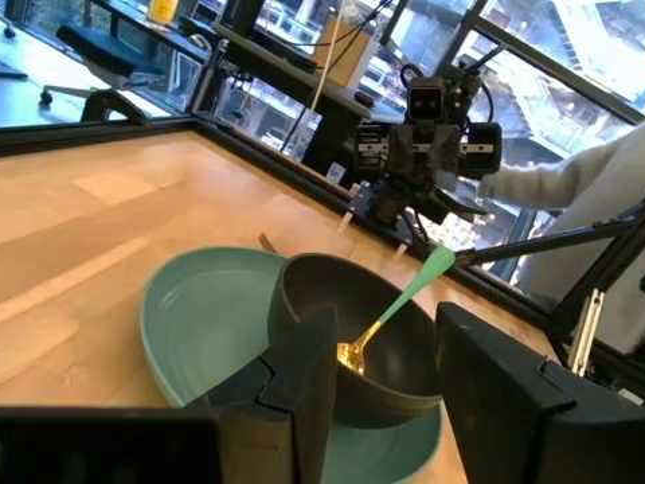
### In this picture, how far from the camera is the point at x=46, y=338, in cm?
about 27.8 cm

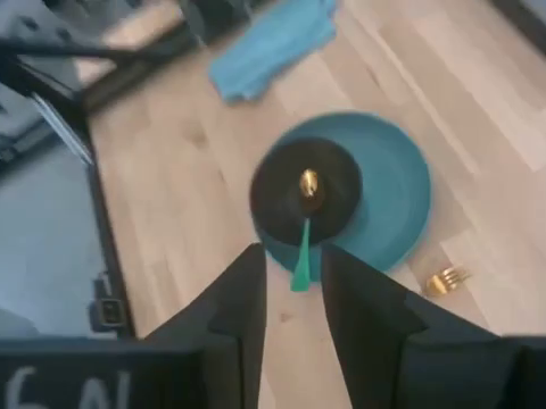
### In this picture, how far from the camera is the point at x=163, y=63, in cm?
about 73.0 cm

